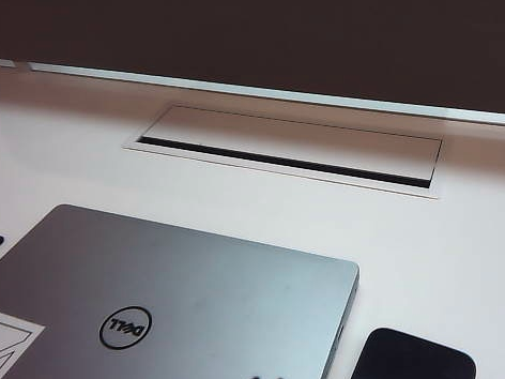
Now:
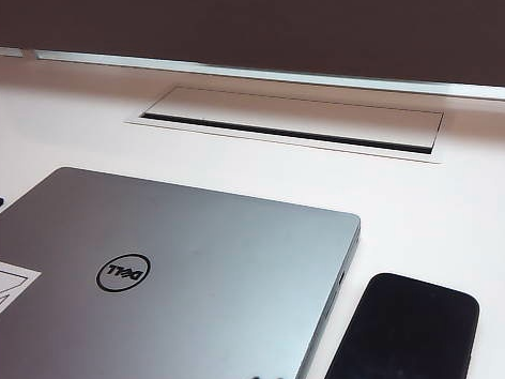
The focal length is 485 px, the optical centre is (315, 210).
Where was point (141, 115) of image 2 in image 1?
[139, 139]
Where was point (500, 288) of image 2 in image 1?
[496, 342]
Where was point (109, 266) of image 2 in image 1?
[111, 320]
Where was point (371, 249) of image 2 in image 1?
[370, 297]
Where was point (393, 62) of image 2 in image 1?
[391, 87]
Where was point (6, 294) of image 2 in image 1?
[12, 351]
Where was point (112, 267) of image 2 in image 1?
[114, 321]
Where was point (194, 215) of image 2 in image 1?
[194, 262]
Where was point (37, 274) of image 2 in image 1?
[41, 328]
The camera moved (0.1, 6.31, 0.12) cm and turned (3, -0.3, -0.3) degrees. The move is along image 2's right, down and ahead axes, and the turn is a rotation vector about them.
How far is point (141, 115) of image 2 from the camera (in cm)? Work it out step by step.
Match in image 1: (139, 139)
Lens distortion: small
With the camera's turn undone = (139, 139) rotated by (-3, 0.3, 0.3) degrees = (143, 164)
Disparity in y = 164 − 115 = 49 px
Pixels from centre = 164 − 210 = -46 px
Depth = (focal length × move down − pixels from centre × move ahead) ÷ disparity = (485 × 6.31 − (-46) × 0.12) ÷ 49 = (3060.35 − (-5.52)) ÷ 49 = 3065.87 ÷ 49 = 62.6 cm
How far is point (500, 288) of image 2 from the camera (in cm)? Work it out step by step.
Match in image 1: (496, 342)
Lens distortion: small
With the camera's turn undone = (496, 342) rotated by (-3, 0.3, 0.3) degrees = (501, 371)
Disparity in y = 371 − 288 = 83 px
Pixels from centre = 371 − 210 = 161 px
Depth = (focal length × move down − pixels from centre × move ahead) ÷ disparity = (485 × 6.31 − 161 × 0.12) ÷ 83 = (3060.35 − 19.32) ÷ 83 = 3041.03 ÷ 83 = 36.6 cm
